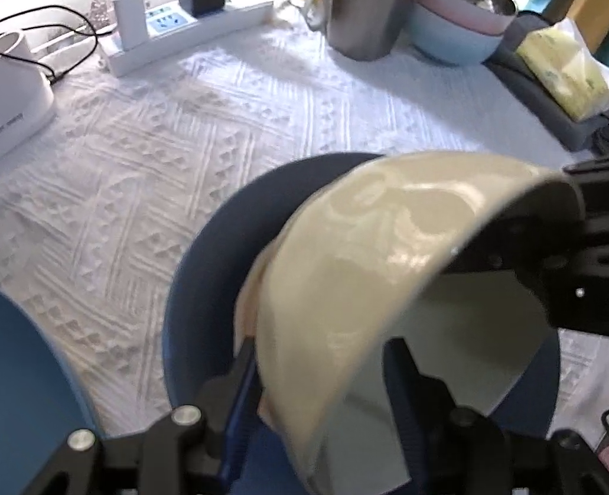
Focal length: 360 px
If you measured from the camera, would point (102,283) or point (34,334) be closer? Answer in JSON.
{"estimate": "point (34,334)"}
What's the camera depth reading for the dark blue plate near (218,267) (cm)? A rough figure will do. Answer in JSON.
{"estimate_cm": 13}
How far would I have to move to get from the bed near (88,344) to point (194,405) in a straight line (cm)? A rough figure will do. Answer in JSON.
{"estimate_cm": null}
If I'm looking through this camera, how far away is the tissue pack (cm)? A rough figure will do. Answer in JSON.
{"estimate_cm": 31}
